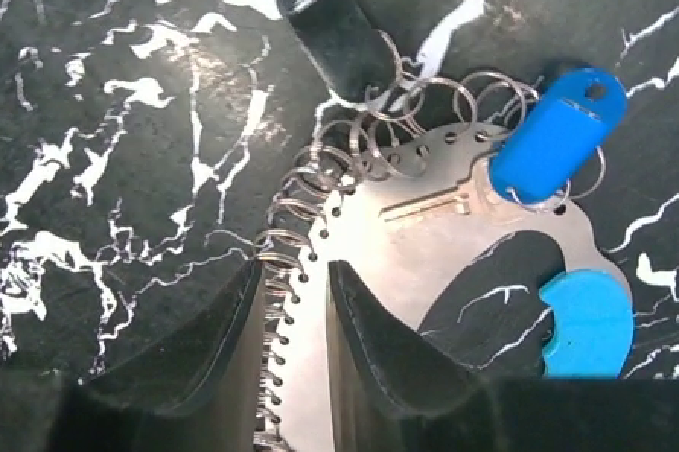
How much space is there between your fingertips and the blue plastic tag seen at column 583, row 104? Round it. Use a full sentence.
Measured from the fingertips, the blue plastic tag seen at column 583, row 104 is 10 cm away.
